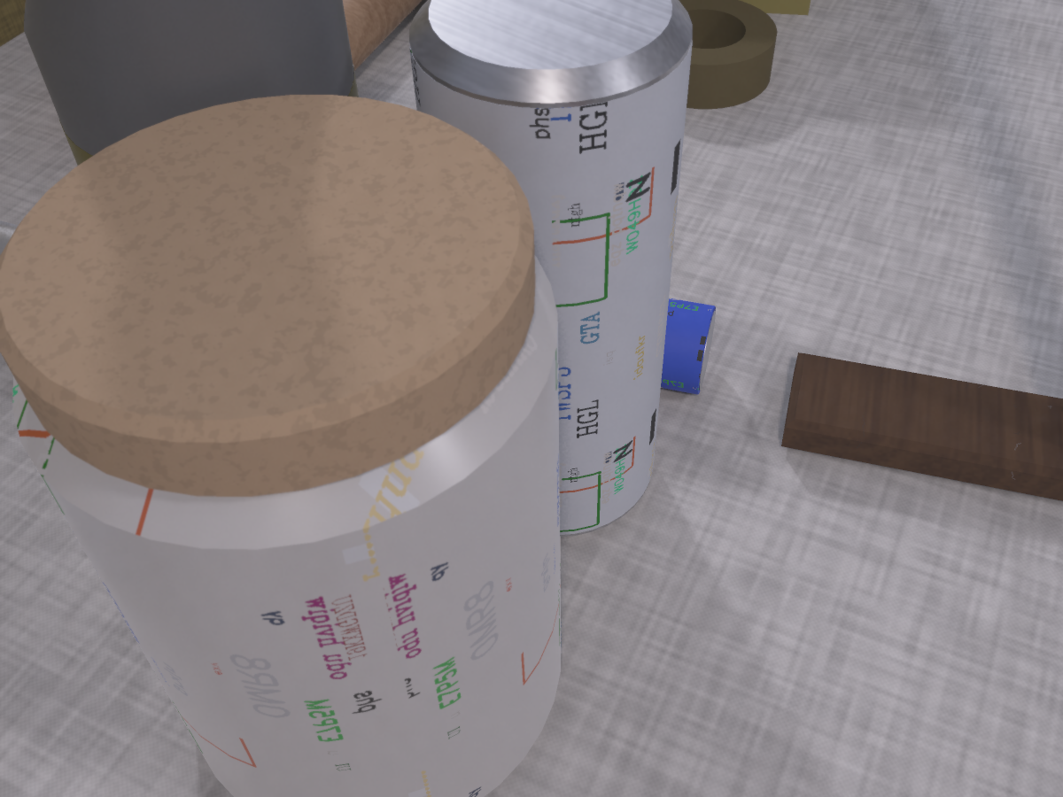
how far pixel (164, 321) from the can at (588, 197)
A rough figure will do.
Approximately 84 millimetres.
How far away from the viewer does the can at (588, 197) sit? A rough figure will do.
Approximately 195 millimetres.
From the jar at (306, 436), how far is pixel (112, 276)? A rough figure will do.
About 42 millimetres, straight-line.
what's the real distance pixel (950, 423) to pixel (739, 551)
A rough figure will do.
It's about 69 millimetres.
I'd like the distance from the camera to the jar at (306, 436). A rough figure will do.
Roughly 133 millimetres from the viewpoint.
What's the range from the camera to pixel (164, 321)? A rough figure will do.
144 millimetres or so.
